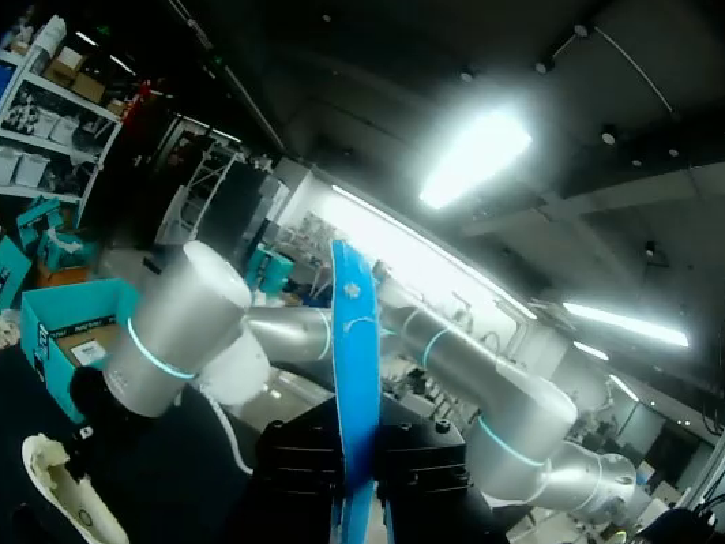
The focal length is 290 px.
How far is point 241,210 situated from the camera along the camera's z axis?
5.657 feet

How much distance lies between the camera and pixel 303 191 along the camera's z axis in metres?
6.133

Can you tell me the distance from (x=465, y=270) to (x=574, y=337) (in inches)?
121.49

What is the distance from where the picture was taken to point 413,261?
580.1 centimetres

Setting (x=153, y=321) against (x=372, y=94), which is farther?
(x=372, y=94)

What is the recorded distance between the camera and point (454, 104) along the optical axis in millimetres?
2441

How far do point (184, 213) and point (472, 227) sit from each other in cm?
465.1

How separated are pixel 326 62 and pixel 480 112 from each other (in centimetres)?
177.9

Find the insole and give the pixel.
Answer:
(356, 408)

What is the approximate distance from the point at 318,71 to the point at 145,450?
4.099 meters

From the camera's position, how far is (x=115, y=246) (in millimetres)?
2733

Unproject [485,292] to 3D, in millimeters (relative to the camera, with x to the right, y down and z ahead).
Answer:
(2599, 402, 5685)

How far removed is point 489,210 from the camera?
4115mm

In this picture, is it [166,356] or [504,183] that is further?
[504,183]

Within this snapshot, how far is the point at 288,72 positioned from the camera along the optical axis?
3.379 meters

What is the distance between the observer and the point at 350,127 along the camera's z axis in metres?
4.314

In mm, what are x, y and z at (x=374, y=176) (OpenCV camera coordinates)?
(240, -1977, 5747)

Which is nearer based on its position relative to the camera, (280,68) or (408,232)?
(280,68)
